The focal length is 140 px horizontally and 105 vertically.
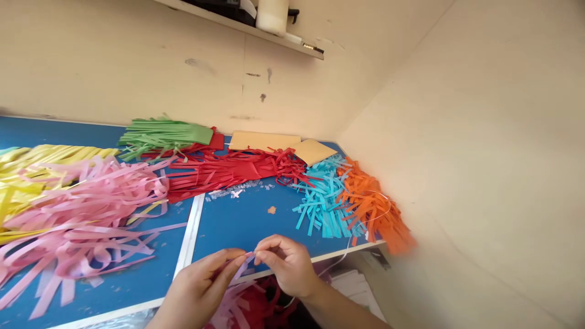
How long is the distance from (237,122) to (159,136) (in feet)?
0.824

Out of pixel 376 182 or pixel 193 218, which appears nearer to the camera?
pixel 193 218

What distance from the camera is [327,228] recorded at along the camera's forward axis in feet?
1.284

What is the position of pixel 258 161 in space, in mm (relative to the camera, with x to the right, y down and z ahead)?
(-136, -12, 524)

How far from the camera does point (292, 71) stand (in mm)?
444

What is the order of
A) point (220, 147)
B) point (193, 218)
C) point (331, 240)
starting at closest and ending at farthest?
point (193, 218) → point (331, 240) → point (220, 147)

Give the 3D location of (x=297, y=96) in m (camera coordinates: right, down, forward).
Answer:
(0.003, -0.330, 0.529)

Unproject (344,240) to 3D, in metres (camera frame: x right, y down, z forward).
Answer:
(0.127, 0.266, 0.380)

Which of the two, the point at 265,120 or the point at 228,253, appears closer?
the point at 228,253

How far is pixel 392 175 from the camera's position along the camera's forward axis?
0.626 m

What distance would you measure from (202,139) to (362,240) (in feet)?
2.109

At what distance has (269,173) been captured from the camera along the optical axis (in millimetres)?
481

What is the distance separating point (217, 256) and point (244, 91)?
558 mm

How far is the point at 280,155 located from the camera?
0.514 meters

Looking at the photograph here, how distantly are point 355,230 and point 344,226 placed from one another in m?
0.036

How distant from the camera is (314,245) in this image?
1.165 feet

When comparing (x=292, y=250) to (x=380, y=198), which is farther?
(x=380, y=198)

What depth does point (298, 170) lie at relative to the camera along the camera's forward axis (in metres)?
0.500

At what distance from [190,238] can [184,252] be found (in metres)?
0.031

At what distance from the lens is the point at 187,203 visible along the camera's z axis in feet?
1.149

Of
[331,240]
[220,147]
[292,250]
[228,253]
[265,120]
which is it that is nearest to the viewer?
[228,253]

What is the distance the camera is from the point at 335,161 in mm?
588

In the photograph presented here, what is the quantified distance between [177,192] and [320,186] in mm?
393
